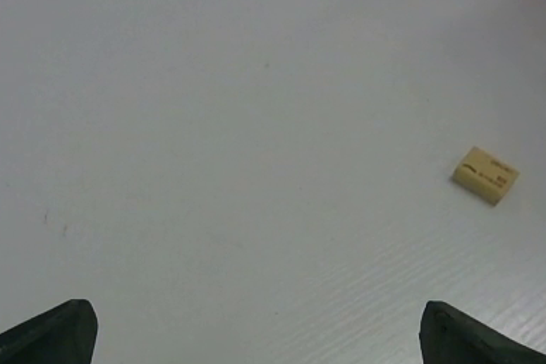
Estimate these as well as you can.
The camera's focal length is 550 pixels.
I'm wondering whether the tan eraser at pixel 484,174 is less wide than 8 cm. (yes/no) yes
